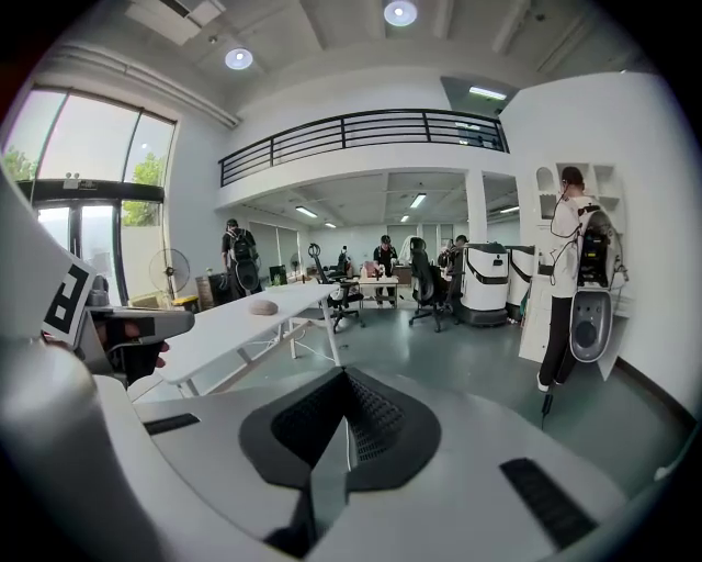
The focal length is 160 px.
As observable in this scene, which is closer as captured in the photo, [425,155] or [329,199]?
[425,155]

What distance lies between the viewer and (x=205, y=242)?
10.270 ft

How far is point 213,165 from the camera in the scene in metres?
2.96

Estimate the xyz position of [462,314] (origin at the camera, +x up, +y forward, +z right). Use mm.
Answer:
(-393, 2097, 1667)

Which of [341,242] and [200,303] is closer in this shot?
[200,303]

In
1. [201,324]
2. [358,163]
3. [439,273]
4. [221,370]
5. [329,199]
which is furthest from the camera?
[329,199]

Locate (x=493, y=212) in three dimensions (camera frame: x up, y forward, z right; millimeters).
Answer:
(2863, 4808, 5593)

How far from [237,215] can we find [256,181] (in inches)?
63.18

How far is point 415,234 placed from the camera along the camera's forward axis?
5.43m

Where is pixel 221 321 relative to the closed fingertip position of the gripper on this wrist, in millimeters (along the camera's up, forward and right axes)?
(-110, 575, -598)

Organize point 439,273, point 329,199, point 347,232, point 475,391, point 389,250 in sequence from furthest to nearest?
1. point 347,232
2. point 329,199
3. point 389,250
4. point 439,273
5. point 475,391

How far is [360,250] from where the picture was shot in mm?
5932

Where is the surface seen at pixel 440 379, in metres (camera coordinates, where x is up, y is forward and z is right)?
(-0.783, 1.198, 0.798)

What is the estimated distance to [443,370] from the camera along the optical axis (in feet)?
4.25

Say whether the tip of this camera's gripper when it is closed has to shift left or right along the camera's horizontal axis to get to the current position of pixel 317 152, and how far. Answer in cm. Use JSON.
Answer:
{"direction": "left", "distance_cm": 58.2}

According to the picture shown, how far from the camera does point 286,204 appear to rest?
4.75 m

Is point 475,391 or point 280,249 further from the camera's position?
point 280,249

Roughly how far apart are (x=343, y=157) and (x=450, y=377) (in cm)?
354.9

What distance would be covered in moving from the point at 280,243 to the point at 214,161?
3661mm

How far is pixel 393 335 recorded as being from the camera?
2040 millimetres

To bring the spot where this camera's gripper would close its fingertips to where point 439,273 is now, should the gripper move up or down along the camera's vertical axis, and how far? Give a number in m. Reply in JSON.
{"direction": "up", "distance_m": 0.224}

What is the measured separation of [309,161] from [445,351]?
12.226 ft

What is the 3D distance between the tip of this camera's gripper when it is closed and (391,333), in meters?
2.17

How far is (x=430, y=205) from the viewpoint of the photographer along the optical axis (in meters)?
4.84

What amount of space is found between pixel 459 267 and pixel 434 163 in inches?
73.29

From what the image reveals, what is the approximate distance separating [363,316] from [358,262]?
357.3 cm

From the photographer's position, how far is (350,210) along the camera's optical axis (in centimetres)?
533.4
